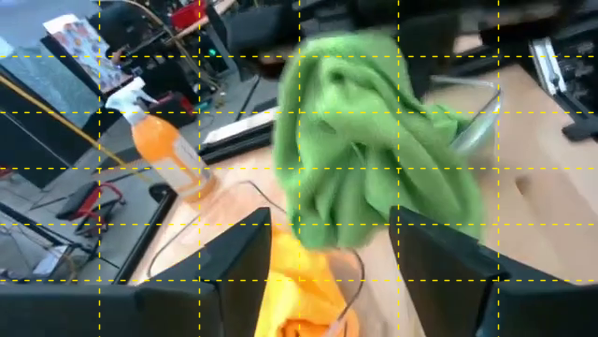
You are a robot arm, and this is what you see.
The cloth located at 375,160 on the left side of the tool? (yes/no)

No

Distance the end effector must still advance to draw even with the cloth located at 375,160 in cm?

About 2.2cm.

